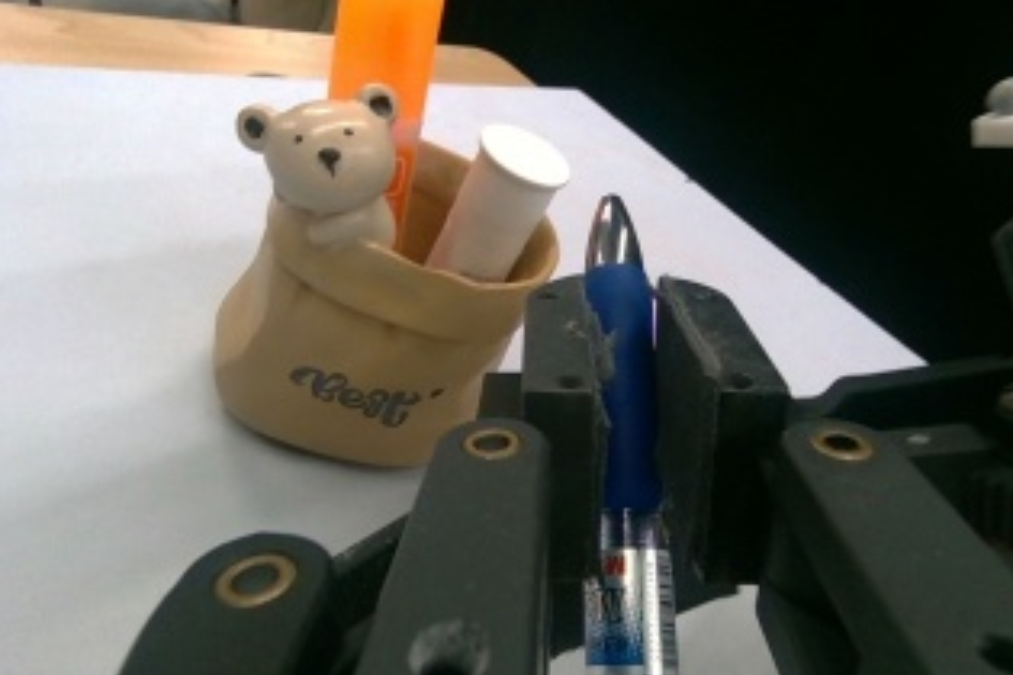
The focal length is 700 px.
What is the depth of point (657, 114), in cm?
118.1
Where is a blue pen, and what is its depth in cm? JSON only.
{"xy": [628, 593], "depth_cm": 8.1}
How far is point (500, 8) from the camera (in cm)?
132.6
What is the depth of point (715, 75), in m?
1.11
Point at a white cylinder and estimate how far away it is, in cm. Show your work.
Location: (519, 168)
Opposite edges: (460, 190), (534, 222)
Apparent size = √((534 − 460)² + (222 − 190)²) = 81 px
Actual size ≈ 2.2 cm
Depth = focal length × actual size / apparent size = 700 × 2.2 / 81 = 19.0 cm
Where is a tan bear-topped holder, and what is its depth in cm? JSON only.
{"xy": [361, 335], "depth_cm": 17.6}
